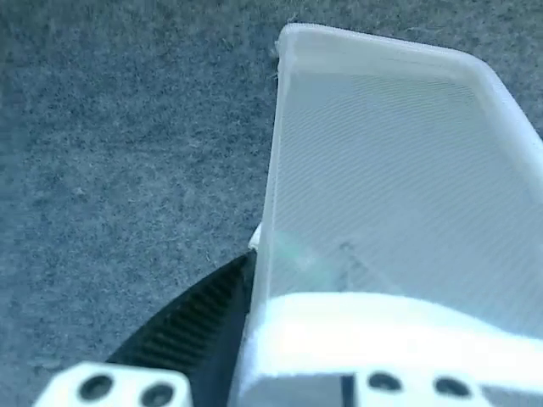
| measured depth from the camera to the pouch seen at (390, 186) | 201 mm |
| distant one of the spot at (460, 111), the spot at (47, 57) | the spot at (47, 57) |
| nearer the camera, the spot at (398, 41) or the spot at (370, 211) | the spot at (370, 211) |
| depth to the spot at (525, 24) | 226 mm |
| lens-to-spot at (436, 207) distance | 198 mm |
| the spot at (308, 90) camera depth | 227 mm |
